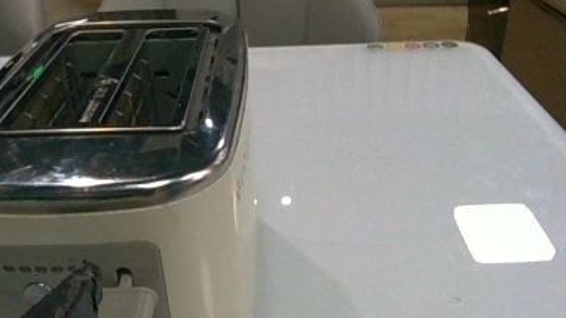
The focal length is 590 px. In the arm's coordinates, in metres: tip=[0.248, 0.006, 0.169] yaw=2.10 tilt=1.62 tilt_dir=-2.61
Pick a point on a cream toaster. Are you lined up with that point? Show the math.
Cream toaster: pixel (106, 205)
Where the gripper would land if lowered straight down: below the picture
Offset right in the picture ≈ -0.079 m
Offset up in the picture ≈ 0.128 m
Picture right, in the arm's axes = (cos(yaw), sin(yaw)) = (cos(2.10), sin(2.10)) = (-0.505, 0.863)
Picture up, in the arm's axes = (-sin(yaw), cos(yaw)) = (-0.863, -0.505)
Move = offset right × picture right + offset up × picture up = -0.079 × (-0.505, 0.863) + 0.128 × (-0.863, -0.505) = (-0.071, -0.133) m
Target = tip + move = (0.248, 0.006) + (-0.071, -0.133) = (0.177, -0.127) m
Length of the move = √((-0.071)² + (-0.133)²) = 0.151 m
Lined up (within 0.02 m)? 0.151 ≥ 0.02, so no
